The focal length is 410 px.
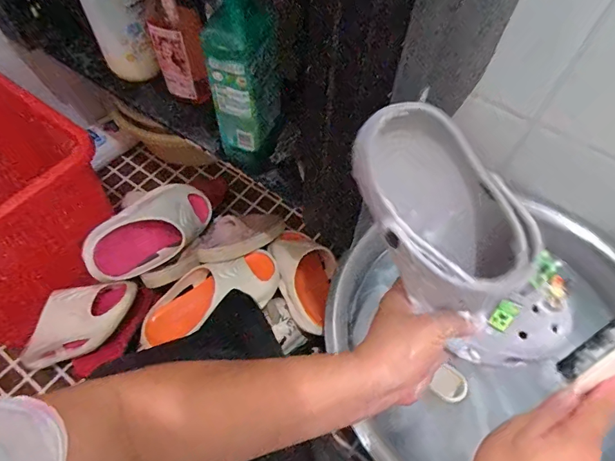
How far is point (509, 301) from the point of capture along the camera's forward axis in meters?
0.34

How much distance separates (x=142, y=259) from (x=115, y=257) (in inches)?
1.83

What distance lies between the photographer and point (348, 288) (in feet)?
2.42

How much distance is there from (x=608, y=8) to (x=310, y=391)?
2.173ft

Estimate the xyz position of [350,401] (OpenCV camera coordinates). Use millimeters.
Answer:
(33, 130, 314)

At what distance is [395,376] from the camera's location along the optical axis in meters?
0.32

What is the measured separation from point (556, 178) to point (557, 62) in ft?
0.74

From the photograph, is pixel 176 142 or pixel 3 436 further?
pixel 176 142

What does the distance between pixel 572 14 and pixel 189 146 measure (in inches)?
31.53

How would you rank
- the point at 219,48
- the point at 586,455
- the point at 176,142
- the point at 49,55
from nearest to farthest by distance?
1. the point at 586,455
2. the point at 219,48
3. the point at 49,55
4. the point at 176,142

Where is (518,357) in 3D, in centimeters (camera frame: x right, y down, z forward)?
(17.2, 10.3, 33.7)

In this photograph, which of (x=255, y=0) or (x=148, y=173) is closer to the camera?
(x=255, y=0)

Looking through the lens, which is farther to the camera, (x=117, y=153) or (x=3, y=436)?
(x=117, y=153)

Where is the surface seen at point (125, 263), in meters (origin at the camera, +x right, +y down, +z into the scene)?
(-0.331, 0.060, 0.751)

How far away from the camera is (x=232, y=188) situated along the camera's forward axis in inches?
40.71

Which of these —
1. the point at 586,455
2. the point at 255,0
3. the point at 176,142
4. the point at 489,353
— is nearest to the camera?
the point at 586,455

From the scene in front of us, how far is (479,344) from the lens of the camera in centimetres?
34.7

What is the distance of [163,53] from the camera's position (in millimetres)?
601

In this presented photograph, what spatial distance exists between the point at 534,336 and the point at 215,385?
254mm

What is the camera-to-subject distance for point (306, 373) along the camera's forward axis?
0.31 metres

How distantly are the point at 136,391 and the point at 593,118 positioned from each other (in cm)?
78.6

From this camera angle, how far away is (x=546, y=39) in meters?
0.65

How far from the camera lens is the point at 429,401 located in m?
0.74
